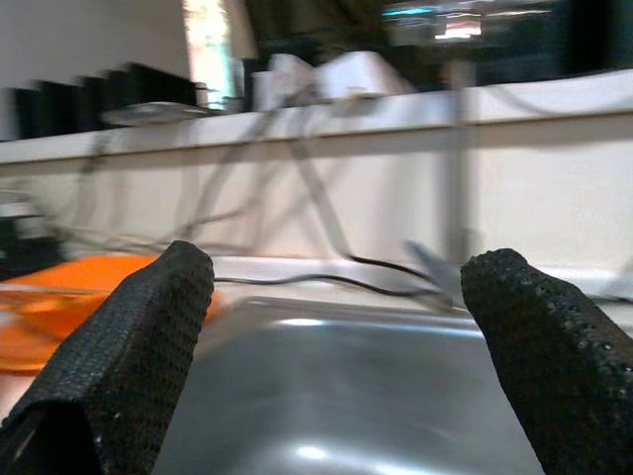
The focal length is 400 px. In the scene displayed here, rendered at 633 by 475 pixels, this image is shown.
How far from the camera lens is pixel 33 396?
0.175 ft

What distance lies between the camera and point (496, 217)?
1.409ft

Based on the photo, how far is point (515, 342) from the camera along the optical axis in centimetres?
8.0

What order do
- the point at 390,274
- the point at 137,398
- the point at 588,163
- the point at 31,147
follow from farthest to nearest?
the point at 31,147 > the point at 390,274 > the point at 588,163 > the point at 137,398

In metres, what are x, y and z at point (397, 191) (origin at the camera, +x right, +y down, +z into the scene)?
(0.099, -0.049, 0.469)

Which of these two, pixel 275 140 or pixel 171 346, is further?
pixel 275 140

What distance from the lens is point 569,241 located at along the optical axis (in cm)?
41.0

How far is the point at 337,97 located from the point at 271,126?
103 millimetres

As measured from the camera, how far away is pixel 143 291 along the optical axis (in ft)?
0.237

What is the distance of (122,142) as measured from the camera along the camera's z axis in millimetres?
610

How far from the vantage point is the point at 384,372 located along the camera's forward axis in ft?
1.293

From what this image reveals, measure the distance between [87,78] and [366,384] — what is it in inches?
28.17

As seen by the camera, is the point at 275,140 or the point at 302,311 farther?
the point at 275,140

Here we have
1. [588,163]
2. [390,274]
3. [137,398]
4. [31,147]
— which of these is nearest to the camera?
[137,398]

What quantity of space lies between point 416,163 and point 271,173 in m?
0.188

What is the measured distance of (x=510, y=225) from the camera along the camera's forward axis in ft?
1.398

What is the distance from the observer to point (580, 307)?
69mm

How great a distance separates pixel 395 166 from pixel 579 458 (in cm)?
42.1

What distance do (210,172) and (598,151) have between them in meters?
0.466

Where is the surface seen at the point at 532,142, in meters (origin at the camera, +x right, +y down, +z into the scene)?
(0.226, -0.094, 0.403)

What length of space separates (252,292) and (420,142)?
0.272 metres

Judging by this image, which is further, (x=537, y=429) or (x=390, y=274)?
(x=390, y=274)

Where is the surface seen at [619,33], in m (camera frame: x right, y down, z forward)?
(0.292, -0.190, 0.373)
